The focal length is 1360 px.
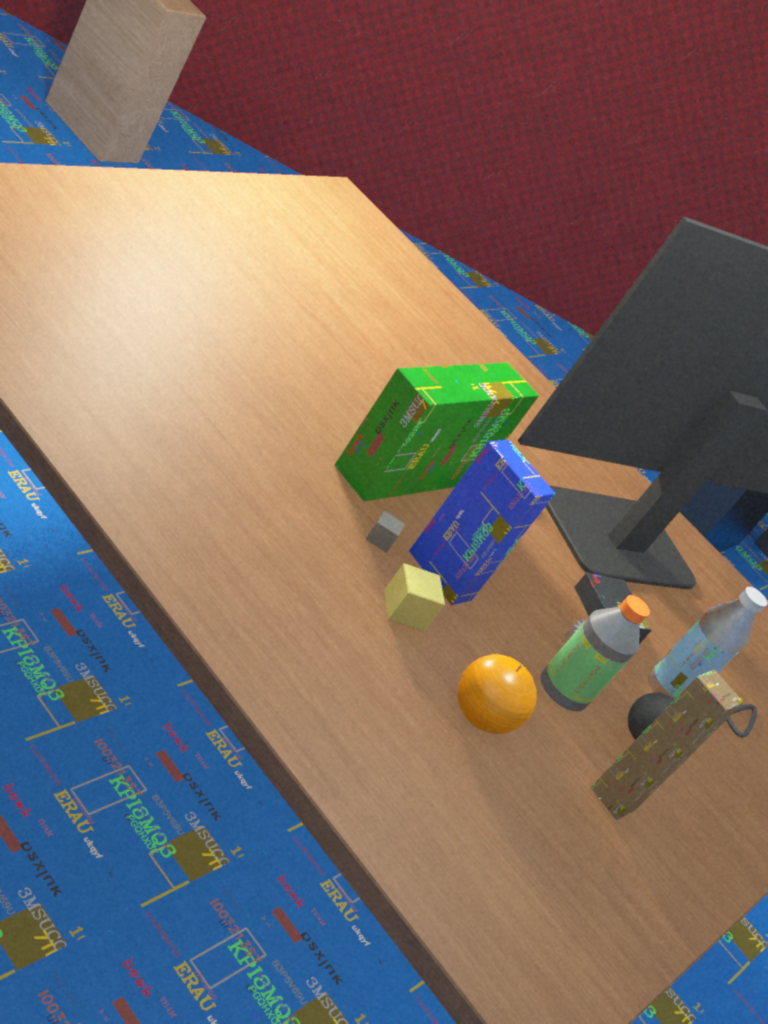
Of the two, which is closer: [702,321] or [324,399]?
[702,321]

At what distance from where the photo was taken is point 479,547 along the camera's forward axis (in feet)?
5.073

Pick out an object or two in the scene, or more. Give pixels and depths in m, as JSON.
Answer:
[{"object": "box", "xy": [432, 427], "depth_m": 1.609}, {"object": "monitor", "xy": [665, 402], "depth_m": 1.704}]

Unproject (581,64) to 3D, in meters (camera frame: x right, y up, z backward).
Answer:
(0.577, 1.307, -3.969)

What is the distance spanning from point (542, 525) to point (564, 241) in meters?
2.641

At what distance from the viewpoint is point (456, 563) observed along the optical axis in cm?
157.1

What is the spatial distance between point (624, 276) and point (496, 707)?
3164 millimetres

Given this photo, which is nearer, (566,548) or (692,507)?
(566,548)

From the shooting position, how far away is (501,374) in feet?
5.622

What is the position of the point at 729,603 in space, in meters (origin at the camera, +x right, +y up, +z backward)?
(0.409, -0.108, -1.609)

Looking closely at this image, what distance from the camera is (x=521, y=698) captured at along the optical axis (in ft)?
4.610

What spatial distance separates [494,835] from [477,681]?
0.524 ft

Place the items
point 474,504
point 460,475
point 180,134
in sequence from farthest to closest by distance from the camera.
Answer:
1. point 180,134
2. point 460,475
3. point 474,504

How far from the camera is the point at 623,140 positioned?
13.419 feet

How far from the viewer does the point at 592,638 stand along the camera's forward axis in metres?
1.504

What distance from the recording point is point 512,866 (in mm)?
1320

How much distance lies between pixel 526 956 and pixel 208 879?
96.8cm

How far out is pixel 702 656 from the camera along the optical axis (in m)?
1.618
